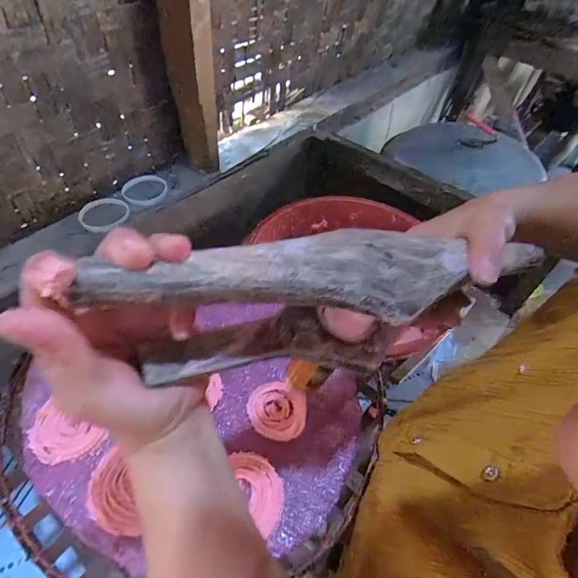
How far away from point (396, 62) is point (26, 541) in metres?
1.472

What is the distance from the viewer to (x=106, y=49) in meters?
0.609

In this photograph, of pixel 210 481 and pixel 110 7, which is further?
pixel 110 7

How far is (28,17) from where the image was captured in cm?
50.1

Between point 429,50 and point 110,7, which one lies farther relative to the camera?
point 429,50

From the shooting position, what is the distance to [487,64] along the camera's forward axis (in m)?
1.652

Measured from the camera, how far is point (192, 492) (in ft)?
0.671

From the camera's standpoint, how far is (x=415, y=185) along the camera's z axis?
0.748 metres

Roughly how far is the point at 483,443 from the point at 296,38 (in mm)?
977

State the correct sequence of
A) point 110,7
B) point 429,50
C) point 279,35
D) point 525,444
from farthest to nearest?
point 429,50
point 279,35
point 110,7
point 525,444

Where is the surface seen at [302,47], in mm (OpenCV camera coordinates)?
(35, -623, 958)

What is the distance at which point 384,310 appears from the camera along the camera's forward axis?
204 millimetres

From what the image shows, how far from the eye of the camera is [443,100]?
160.5 centimetres

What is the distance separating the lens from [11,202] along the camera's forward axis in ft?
2.066

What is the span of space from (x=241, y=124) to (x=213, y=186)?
1.113 ft

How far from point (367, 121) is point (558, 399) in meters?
1.157

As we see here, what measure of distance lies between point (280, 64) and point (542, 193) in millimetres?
838

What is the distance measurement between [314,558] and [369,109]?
47.15 inches

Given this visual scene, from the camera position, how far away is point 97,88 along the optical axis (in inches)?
25.09

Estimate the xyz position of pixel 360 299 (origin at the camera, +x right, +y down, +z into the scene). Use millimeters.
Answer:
(38, 6, 199)

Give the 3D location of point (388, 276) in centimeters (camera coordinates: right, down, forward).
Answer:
(5.6, -0.7, 20.9)

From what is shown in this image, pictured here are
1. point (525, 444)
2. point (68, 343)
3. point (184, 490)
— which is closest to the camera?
point (68, 343)

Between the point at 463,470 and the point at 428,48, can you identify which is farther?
the point at 428,48
